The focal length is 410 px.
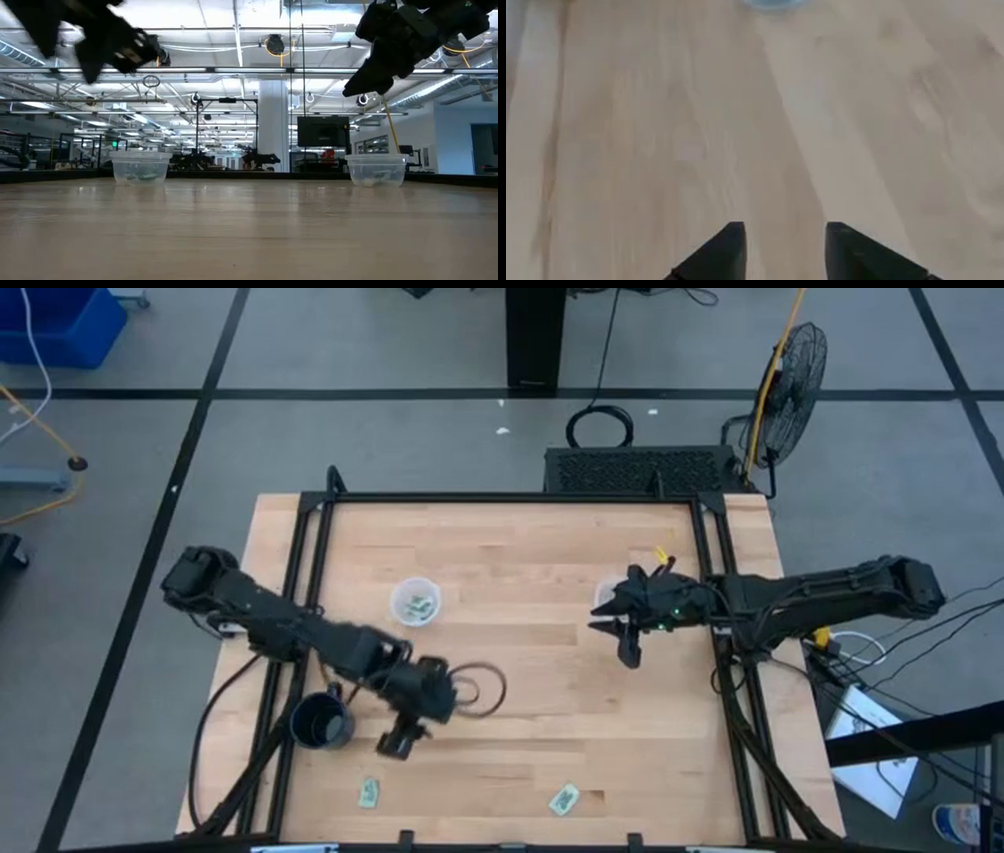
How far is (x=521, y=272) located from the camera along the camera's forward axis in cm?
26.1

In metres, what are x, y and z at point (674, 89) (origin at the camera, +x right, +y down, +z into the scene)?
(-0.069, -0.043, 0.356)

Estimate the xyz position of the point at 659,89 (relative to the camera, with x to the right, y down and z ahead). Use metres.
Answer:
(-0.083, -0.043, 0.358)

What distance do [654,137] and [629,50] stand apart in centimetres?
11.4

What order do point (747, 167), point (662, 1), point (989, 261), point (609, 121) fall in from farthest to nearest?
point (662, 1)
point (609, 121)
point (747, 167)
point (989, 261)

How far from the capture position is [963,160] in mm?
291

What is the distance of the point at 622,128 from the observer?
1.095ft

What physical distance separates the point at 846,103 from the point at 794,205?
10.1 centimetres

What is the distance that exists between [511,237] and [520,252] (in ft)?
0.05

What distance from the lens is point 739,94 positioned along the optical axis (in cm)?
34.6

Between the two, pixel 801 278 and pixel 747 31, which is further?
pixel 747 31

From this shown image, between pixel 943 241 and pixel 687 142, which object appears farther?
pixel 687 142

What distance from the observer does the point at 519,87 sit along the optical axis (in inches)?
14.73

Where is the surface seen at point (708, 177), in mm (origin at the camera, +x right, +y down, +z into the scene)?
(-34, 28, 298)

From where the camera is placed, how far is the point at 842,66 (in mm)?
358

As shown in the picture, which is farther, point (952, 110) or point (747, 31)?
point (747, 31)

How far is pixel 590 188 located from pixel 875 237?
0.669 feet

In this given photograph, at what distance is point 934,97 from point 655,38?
10.06 inches

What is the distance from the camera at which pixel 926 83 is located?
1.112 feet

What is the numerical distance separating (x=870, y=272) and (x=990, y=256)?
21.7cm

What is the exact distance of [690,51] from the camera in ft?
1.26

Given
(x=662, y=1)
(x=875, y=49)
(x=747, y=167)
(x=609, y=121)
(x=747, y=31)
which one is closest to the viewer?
(x=747, y=167)

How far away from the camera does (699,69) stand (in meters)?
0.37
